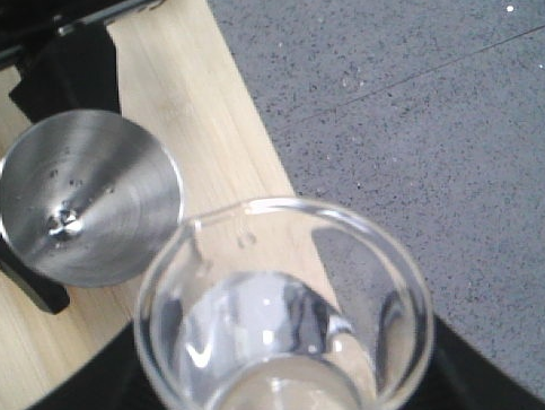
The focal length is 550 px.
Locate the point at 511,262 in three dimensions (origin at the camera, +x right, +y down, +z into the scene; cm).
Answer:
(18.2, 4.4, 41.8)

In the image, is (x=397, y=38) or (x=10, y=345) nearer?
(x=10, y=345)

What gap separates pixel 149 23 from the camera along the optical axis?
11.73 inches

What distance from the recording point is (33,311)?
255 mm

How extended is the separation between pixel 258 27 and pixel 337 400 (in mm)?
277

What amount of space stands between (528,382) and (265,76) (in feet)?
0.956

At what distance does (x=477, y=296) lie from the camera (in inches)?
15.66

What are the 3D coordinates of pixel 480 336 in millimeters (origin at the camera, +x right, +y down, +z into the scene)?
(147, 93, 393)

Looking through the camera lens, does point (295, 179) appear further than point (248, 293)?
Yes

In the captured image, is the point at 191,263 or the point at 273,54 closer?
the point at 191,263

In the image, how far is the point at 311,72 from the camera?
365 mm

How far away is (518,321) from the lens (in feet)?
1.350

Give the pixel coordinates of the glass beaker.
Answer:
(284, 322)

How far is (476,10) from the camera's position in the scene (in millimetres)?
448

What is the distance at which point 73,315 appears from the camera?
0.263 metres

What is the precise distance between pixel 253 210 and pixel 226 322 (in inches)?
1.13

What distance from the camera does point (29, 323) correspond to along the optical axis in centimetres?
25.4

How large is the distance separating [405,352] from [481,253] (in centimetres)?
33.6
